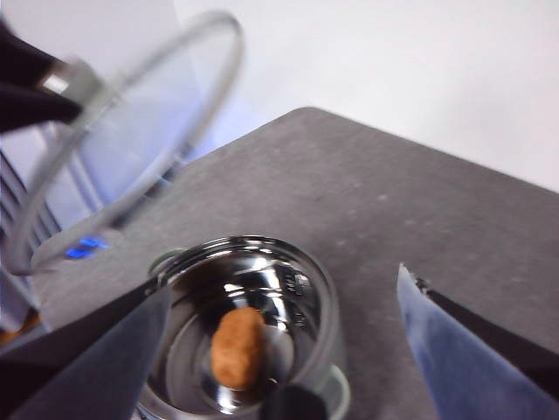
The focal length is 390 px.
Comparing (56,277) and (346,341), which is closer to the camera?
(346,341)

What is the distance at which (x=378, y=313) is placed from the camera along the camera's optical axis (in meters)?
0.56

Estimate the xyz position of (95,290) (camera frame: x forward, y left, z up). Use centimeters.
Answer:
(65.9, 31.7, -13.7)

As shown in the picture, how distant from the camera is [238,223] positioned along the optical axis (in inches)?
29.26

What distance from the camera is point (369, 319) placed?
550mm

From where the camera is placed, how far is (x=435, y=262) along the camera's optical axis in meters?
0.61

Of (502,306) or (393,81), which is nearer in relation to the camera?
(502,306)

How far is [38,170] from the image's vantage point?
27.2 centimetres

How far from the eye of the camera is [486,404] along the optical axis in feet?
0.28

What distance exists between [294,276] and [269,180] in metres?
0.38

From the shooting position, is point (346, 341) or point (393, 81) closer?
point (346, 341)

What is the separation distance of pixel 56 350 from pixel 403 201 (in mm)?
699

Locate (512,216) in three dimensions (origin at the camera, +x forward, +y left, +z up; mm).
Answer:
(661, -377, -13)

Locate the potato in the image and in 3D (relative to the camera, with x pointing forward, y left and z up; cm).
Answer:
(238,347), at (42.6, 5.2, -15.0)

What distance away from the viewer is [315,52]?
97.9cm

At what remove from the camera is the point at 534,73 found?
631mm

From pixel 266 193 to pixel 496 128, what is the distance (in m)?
0.45
